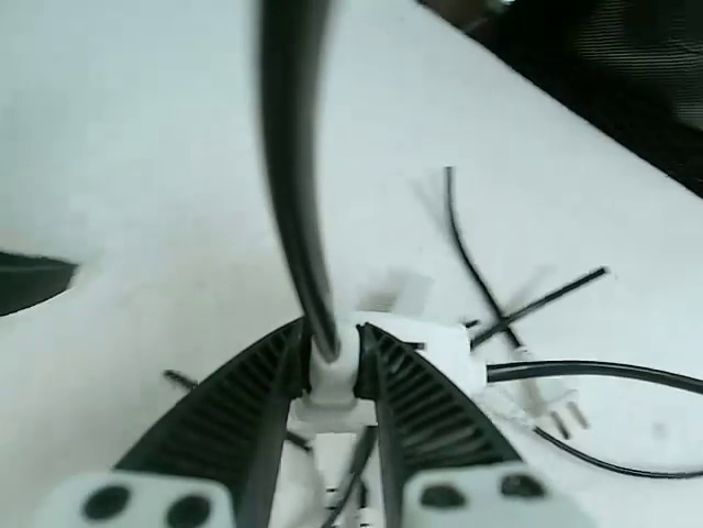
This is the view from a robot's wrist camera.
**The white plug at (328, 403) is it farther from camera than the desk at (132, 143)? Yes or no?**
No.

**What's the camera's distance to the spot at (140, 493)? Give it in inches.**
It's about 2.9in away.

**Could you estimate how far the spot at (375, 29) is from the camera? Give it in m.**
That's 0.438m.

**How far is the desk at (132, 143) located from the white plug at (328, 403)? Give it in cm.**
Best guess: 27.2cm.

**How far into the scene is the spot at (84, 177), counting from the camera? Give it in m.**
It's 0.315m away.

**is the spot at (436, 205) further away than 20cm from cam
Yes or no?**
Yes.

